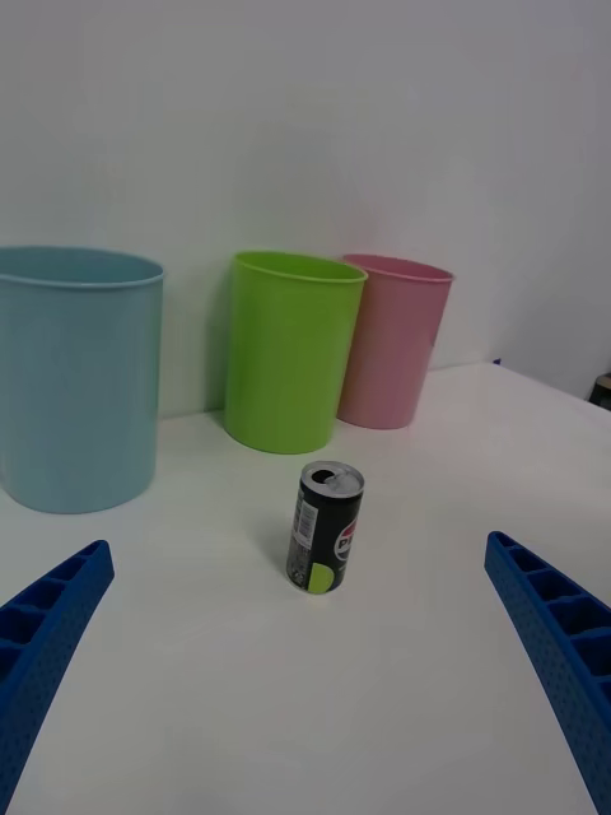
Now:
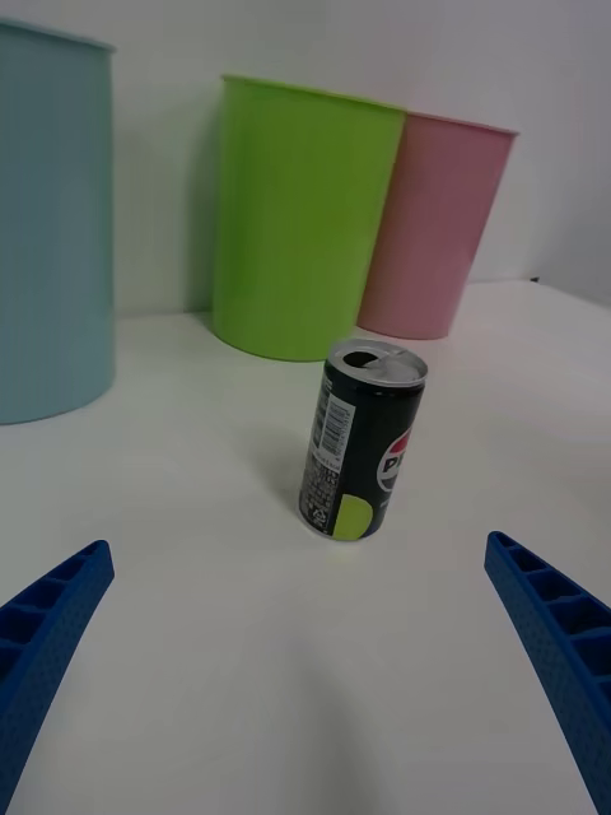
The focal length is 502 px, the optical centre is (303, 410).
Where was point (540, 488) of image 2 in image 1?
[460, 553]
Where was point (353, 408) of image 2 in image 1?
[316, 510]
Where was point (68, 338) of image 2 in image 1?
[129, 453]
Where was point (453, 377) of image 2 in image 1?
[410, 462]
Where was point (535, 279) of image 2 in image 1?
[497, 361]
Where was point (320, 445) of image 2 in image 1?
[297, 531]
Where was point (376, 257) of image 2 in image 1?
[350, 369]
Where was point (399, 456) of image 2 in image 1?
[348, 538]
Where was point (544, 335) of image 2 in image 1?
[492, 420]
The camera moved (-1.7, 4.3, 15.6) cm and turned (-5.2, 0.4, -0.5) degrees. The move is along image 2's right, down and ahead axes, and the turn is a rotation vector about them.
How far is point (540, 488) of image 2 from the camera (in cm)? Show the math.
Same point in image 1: (460, 553)
Lens distortion: small
With the camera's turn undone = (460, 553) rotated by (5.2, -0.4, 0.5) degrees = (452, 506)
Parallax in x = 452 - 540 = -88 px
Pixels from centre = 452 - 303 = 149 px
Depth = (focal length * move right - pixels from centre * move ahead) / parallax = (502 * (-1.7) - 149 * 15.6) / (-88) = (-853.4 - 2324.4) / (-88) = -3177.8 / (-88) = 36.1 cm
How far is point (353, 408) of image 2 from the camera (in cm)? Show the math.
Same point in image 1: (316, 510)
Lens distortion: small
With the camera's turn undone = (316, 510) rotated by (5.2, -0.4, 0.5) degrees = (312, 463)
Parallax in y = 463 - 408 = 55 px
Pixels from centre = 463 - 410 = 53 px
Depth = (focal length * move down - pixels from centre * move ahead) / parallax = (502 * 4.3 - 53 * 15.6) / 55 = (2158.6 - 826.8) / 55 = 1331.8 / 55 = 24.2 cm
